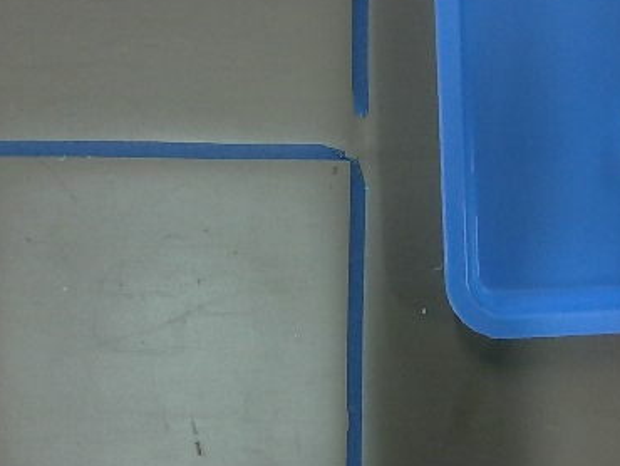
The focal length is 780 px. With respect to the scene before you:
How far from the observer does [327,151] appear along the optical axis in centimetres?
49.9

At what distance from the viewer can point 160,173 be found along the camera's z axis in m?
0.507

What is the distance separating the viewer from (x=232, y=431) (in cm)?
52.2

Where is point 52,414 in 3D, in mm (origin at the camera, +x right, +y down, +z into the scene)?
(-168, 120, 527)

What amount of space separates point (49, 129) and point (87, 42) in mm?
60

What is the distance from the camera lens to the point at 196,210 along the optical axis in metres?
0.508

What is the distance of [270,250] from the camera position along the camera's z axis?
0.508m

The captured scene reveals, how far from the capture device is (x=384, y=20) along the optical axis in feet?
1.602

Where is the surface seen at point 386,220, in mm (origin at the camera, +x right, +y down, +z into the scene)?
(50, -8, 501)

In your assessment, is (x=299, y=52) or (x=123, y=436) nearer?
(x=299, y=52)

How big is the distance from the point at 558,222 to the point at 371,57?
6.36 inches

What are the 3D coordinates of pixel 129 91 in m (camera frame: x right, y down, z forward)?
(-0.113, -0.090, 0.502)

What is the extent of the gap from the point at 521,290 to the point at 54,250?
0.304 meters

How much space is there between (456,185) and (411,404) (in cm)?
15.3

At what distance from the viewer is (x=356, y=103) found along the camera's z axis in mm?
495

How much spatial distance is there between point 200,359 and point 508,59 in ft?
0.915

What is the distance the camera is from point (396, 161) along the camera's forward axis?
1.631 feet

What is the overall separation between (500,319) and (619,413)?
116 mm

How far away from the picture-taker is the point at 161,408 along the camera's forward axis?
20.59 inches
